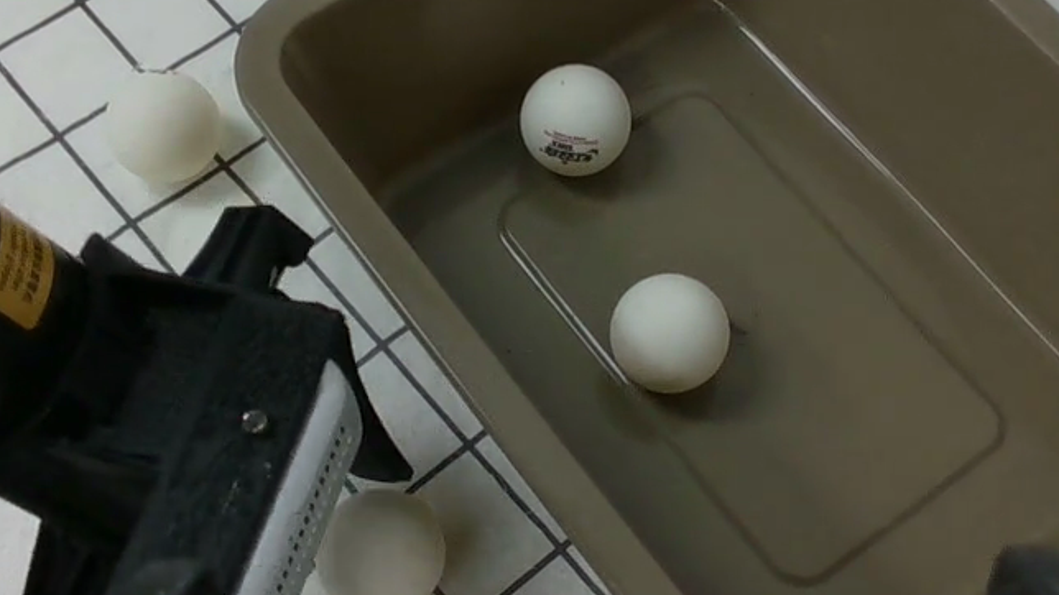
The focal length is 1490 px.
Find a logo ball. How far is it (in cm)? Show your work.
Location: (573, 119)
Edges: (525, 145), (625, 95)
Span in the image = sqrt((625 - 525)^2 + (145 - 95)^2) = 112 px
Actual span: about 4.0 cm
Distance from the camera = focal length * actual span / span in the image = 1490 * 4.0 / 112 = 53.2 cm
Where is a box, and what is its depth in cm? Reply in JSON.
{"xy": [263, 56], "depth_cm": 47.1}
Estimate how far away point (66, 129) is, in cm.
56.3
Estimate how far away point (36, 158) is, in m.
0.556
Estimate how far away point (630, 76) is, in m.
0.582
